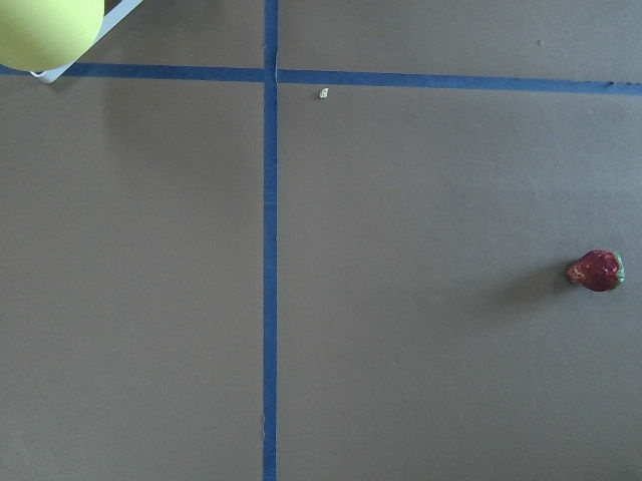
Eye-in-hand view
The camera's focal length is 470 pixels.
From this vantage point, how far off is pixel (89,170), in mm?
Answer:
about 332 mm
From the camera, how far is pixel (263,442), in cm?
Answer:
about 34.6 cm
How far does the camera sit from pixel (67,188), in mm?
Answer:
about 331 mm
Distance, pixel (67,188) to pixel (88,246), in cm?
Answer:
about 4.3 cm
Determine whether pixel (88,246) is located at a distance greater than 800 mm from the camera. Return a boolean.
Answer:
false
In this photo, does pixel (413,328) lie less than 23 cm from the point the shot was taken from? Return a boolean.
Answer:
false
